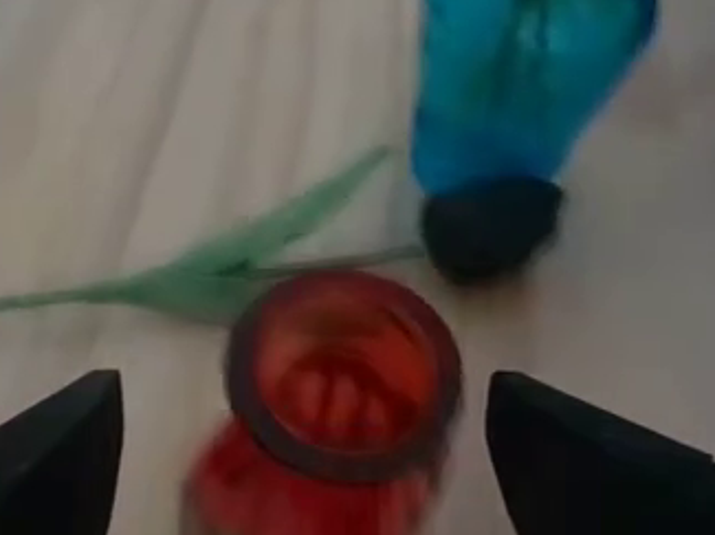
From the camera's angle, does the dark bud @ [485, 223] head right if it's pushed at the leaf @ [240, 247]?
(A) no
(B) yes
A
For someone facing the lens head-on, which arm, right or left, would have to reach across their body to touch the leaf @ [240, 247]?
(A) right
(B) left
B
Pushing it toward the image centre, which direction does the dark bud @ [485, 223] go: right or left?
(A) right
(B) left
B
